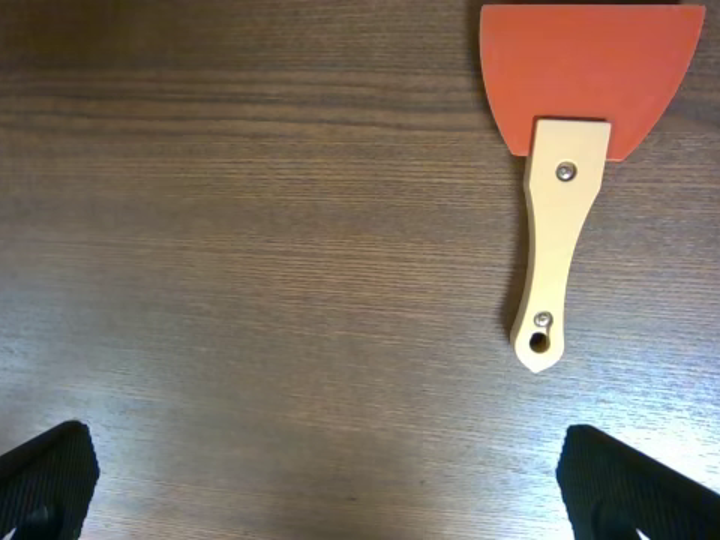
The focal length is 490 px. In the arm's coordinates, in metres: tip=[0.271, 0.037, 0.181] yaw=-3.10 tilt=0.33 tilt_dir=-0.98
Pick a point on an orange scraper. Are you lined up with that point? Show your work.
Orange scraper: at (585, 65)
Going straight down, the gripper lands at: (384, 281)
Offset right in the image ≈ 0.095 m
Offset up in the image ≈ 0.111 m
Image right, in the arm's axes = (cos(yaw), sin(yaw)) = (cos(-3.10), sin(-3.10)) = (-0.999, -0.042)
Image up, in the arm's axes = (-sin(yaw), cos(yaw)) = (0.042, -0.999)
Move = offset right × image right + offset up × image up = 0.095 × (-0.999, -0.042) + 0.111 × (0.042, -0.999) = (-0.090, -0.115) m
Target = tip + move = (0.271, 0.037) + (-0.090, -0.115) = (0.181, -0.078) m
Length of the move = √((-0.090)² + (-0.115)²) = 0.146 m
Lined up (within 0.02 m)? 0.146 ≥ 0.02, so no
